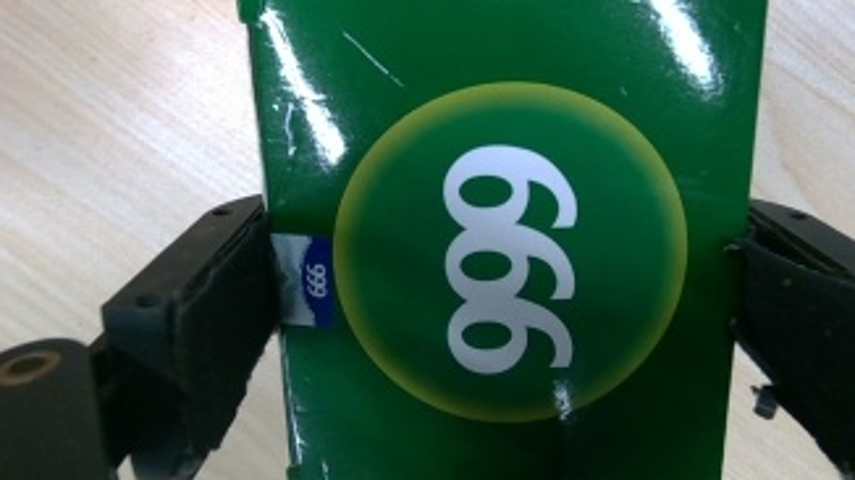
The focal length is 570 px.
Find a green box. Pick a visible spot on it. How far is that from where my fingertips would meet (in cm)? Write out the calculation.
Where the fingertips would meet: pixel (492, 221), depth: about 11.2 cm
Green box: pixel (507, 111), depth: about 7.3 cm
Ahead = object depth - fingertip depth = 7.3 - 11.2 = -3.9 cm
Right of the fingertips: about -0.1 cm
Down from the fingertips: about -1.6 cm
Total distance = sqrt(ahead^2 + right^2 + down^2) = sqrt((-3.9)^2 + (-0.1)^2 + (-1.6)^2) = 4.2 cm
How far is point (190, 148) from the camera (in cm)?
16.7
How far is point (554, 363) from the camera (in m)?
0.080
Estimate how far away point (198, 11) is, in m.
0.157
